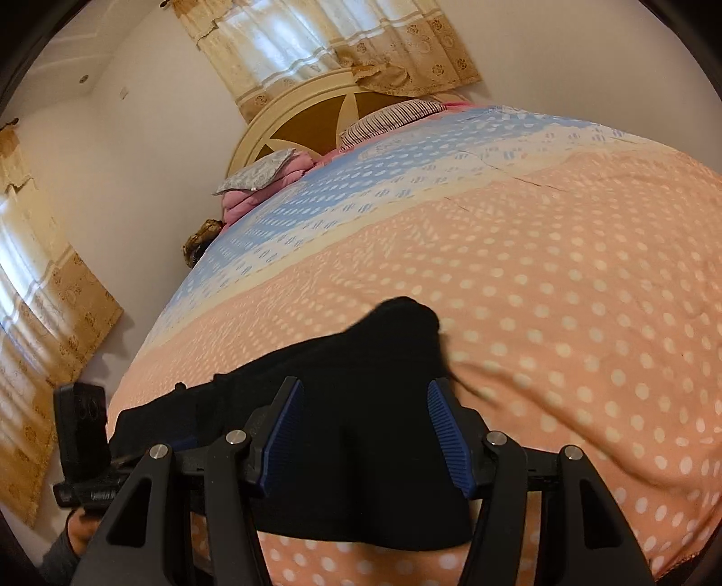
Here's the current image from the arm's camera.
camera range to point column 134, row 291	140.7 centimeters
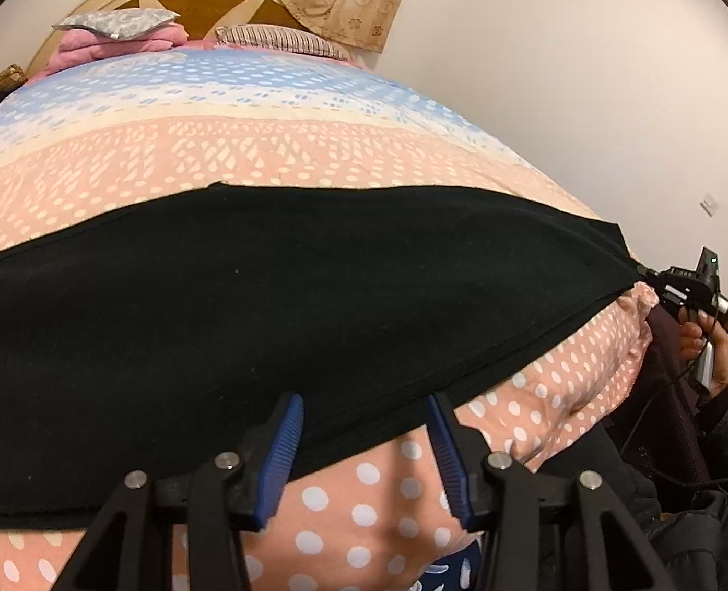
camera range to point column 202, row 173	22.2 centimeters
